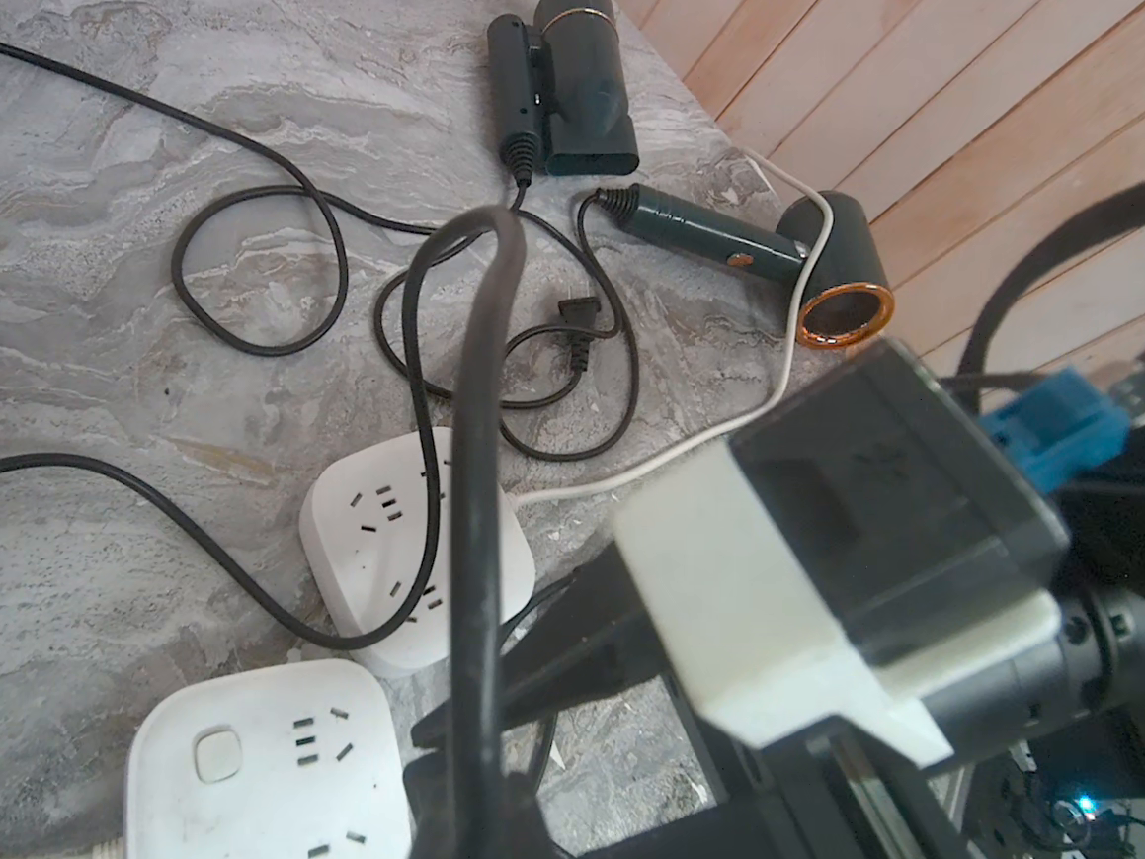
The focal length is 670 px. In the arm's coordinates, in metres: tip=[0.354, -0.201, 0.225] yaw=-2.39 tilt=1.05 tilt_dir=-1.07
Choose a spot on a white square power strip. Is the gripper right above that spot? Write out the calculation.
White square power strip: pixel (271, 820)
Going straight down, the gripper lands at: (279, 831)
Gap right in the image ≈ -0.003 m
Gap up in the image ≈ 0.003 m
Image right, in the arm's axes = (cos(yaw), sin(yaw)) = (cos(-2.39), sin(-2.39)) = (-0.731, -0.683)
Image up, in the arm's axes = (-sin(yaw), cos(yaw)) = (0.683, -0.731)
Move = gap right × image right + gap up × image up = -0.003 × (-0.731, -0.683) + 0.003 × (0.683, -0.731) = (0.004, 0.000) m
Target = tip + move = (0.354, -0.201) + (0.004, 0.000) = (0.358, -0.201) m
Distance to move = √(0.004² + 0.000²) = 0.004 m
Lined up (within 0.02 m)? 0.004 < 0.02, so yes
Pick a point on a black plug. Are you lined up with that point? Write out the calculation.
Black plug: pixel (580, 309)
Going straight down, the gripper lands at: (279, 831)
Gap right in the image ≈ 0.156 m
Gap up in the image ≈ 0.281 m
Image right, in the arm's axes = (cos(yaw), sin(yaw)) = (cos(-2.39), sin(-2.39)) = (-0.731, -0.683)
Image up, in the arm's axes = (-sin(yaw), cos(yaw)) = (0.683, -0.731)
Move = gap right × image right + gap up × image up = 0.156 × (-0.731, -0.683) + 0.281 × (0.683, -0.731) = (0.078, -0.312) m
Target = tip + move = (0.354, -0.201) + (0.078, -0.312) = (0.432, -0.513) m
Distance to move = √(0.078² + (-0.312)²) = 0.322 m
Lined up (within 0.02 m)? 0.322 ≥ 0.02, so no
